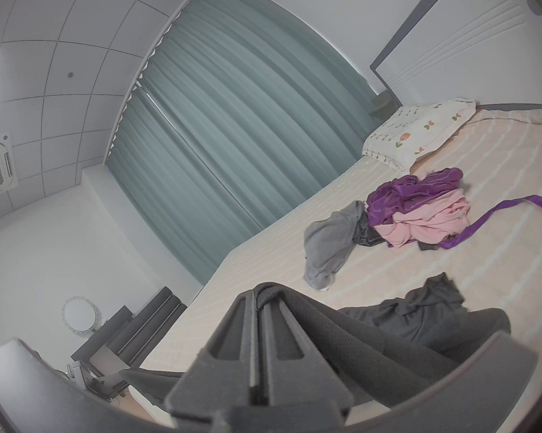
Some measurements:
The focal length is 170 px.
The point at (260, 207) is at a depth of 6.1 ft.
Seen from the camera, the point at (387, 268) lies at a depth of 1.2 ft.
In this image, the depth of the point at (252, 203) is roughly 6.1 ft.
